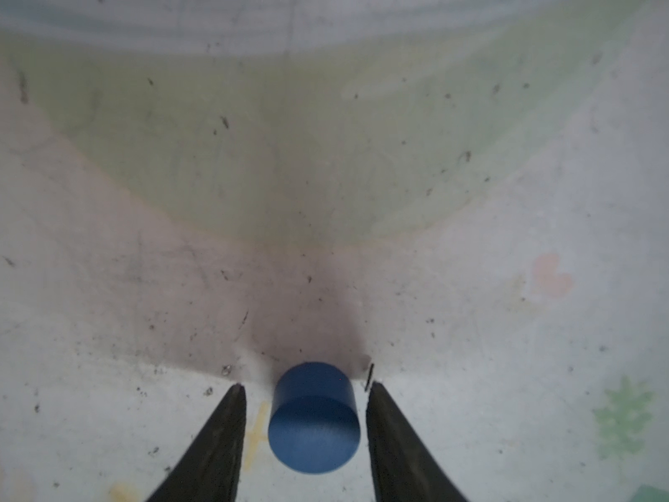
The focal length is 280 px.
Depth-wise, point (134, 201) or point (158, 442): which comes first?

point (134, 201)

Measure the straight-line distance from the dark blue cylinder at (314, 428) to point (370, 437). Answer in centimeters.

1.9

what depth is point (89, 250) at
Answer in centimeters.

8.6

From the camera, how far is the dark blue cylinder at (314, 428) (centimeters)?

9.2

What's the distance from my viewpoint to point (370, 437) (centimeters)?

9.6

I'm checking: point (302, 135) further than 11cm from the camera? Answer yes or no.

no

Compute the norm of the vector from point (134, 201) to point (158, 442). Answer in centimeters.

8.9

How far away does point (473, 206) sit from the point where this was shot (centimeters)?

9.3

